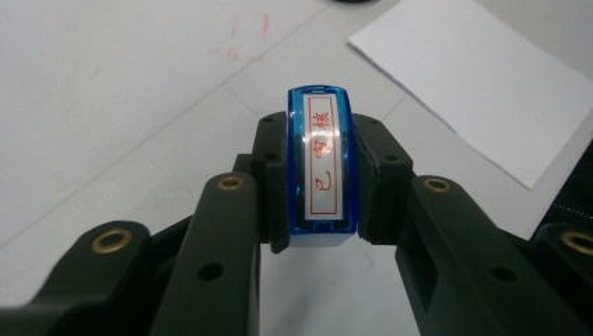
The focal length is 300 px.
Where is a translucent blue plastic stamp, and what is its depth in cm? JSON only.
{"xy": [322, 140], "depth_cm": 10.2}
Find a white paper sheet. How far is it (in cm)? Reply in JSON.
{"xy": [509, 97], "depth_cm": 20.7}
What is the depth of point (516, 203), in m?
0.178
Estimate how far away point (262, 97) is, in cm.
19.5
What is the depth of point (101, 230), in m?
0.064
